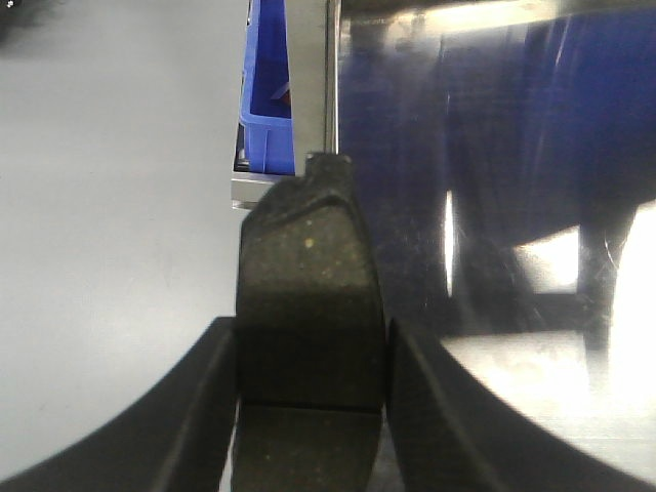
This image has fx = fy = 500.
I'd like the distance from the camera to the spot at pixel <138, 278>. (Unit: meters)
1.26 m.
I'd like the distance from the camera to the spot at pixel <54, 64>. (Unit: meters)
1.66 m.
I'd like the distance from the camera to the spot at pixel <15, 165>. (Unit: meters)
1.45 m.
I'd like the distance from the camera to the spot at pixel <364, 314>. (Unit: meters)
0.11 m.
